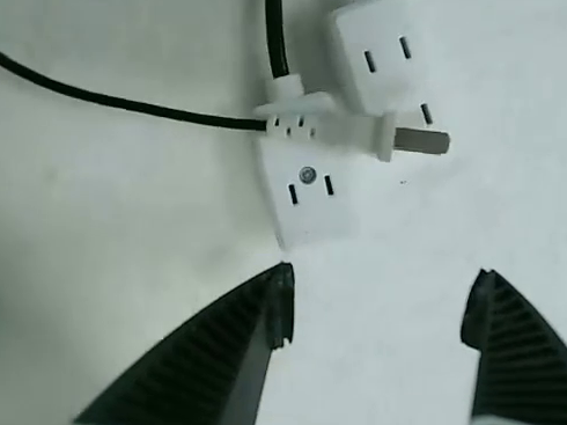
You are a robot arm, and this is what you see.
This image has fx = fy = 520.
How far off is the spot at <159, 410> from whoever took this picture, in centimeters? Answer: Approx. 8.5 centimeters.
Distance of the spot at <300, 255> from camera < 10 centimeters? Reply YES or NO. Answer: NO.
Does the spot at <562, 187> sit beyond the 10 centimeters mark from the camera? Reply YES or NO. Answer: YES.
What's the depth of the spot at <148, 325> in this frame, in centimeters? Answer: Approx. 19.3 centimeters.
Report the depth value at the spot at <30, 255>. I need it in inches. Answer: Approx. 7.2 inches.
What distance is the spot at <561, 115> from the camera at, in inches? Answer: Approx. 7.6 inches.
